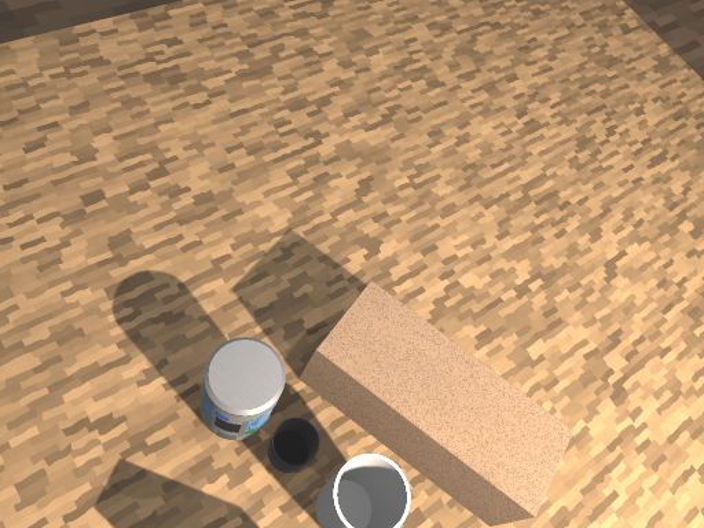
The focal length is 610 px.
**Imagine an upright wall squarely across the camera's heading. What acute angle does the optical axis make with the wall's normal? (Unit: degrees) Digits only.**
58

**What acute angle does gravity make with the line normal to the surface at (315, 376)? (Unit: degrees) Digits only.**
90

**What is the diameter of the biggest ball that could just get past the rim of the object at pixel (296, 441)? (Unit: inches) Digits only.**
1.8

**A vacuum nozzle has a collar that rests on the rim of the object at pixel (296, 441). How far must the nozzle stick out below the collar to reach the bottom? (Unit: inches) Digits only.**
1.8

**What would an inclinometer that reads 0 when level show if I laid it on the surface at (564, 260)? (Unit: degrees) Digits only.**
0

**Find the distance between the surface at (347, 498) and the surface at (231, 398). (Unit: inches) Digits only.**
7.1

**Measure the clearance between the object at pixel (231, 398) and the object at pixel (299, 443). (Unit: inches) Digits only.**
0.5

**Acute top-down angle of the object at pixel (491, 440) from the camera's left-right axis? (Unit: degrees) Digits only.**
34

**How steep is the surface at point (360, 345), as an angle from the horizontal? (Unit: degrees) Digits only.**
0

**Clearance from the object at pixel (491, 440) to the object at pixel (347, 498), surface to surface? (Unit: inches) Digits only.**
1.7

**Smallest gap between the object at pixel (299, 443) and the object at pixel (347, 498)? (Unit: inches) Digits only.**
1.0

